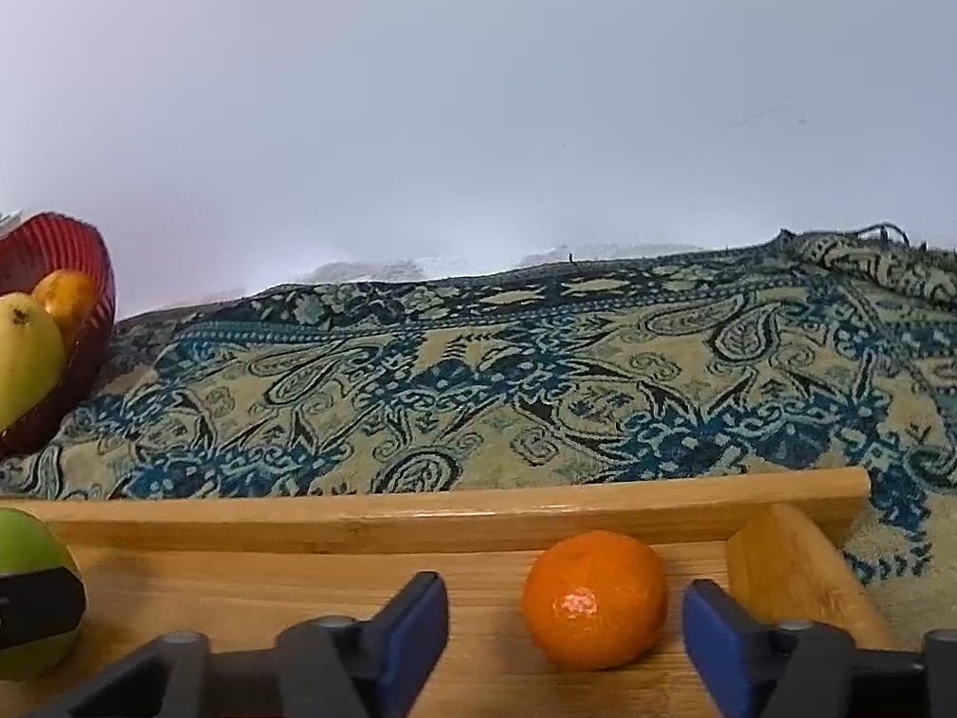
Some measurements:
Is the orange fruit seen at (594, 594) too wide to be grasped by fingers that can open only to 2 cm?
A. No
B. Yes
B
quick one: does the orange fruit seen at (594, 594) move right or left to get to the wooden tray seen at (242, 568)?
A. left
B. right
A
